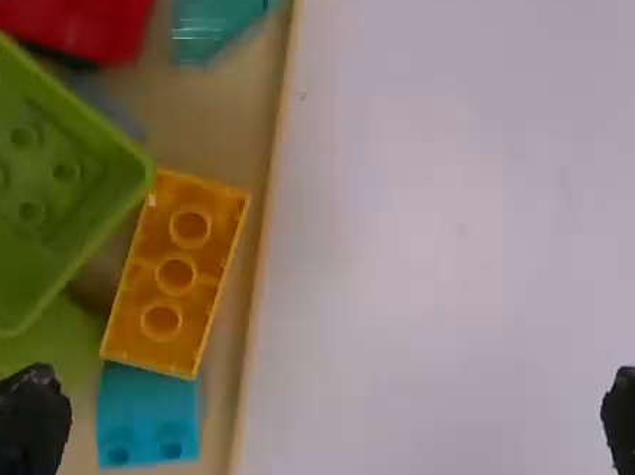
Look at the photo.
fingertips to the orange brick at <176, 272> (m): 0.102
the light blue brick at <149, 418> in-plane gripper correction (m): left by 0.059, down by 0.073
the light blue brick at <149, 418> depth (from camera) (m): 0.182
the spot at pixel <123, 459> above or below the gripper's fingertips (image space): below
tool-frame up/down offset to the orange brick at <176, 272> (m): down by 0.031
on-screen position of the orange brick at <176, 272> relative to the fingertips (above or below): above
